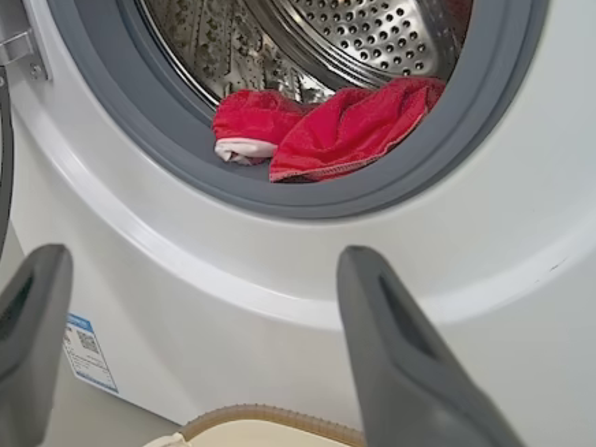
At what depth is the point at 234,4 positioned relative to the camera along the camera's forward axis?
2.177 ft

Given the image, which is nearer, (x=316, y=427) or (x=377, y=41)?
(x=316, y=427)

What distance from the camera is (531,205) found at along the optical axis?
363mm

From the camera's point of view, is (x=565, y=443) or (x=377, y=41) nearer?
(x=565, y=443)

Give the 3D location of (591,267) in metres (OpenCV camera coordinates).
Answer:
(0.136, 0.019, 0.348)

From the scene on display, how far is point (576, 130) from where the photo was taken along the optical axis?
0.331 m

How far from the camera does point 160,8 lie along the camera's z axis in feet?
1.742

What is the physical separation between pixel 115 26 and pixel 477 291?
29.8 centimetres

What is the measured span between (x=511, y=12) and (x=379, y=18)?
402 mm

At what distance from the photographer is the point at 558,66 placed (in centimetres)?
31.7

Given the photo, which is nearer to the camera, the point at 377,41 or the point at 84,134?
the point at 84,134

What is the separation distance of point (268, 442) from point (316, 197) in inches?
7.90

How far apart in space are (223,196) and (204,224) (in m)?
0.037

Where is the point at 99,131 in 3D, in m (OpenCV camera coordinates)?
(-0.151, -0.069, 0.490)

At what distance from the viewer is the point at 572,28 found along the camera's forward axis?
305 millimetres

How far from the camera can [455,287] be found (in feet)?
1.352

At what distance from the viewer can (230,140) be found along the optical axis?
1.519 ft

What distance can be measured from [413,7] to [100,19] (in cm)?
34.9

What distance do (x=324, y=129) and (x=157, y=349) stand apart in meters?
0.257

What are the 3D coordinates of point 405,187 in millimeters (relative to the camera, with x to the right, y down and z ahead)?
(58, -21, 390)

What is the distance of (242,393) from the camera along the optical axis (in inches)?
21.92
